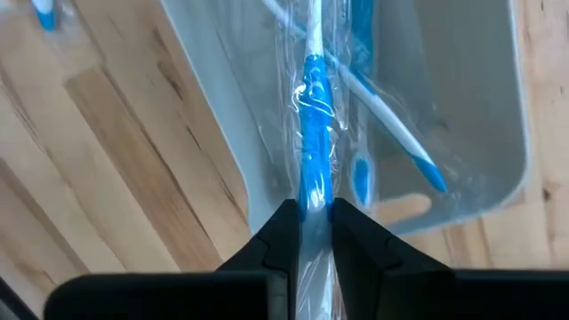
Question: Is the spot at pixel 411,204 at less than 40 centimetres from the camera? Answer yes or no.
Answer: yes

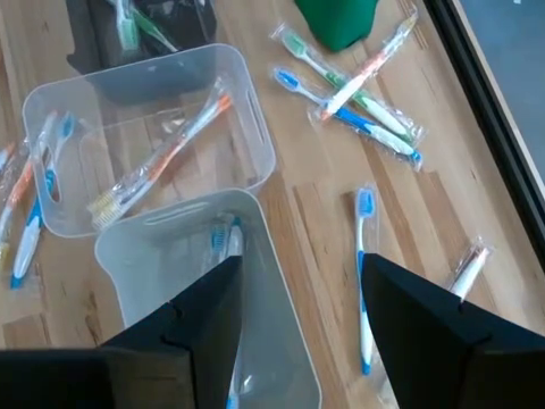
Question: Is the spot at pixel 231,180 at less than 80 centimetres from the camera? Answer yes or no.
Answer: yes

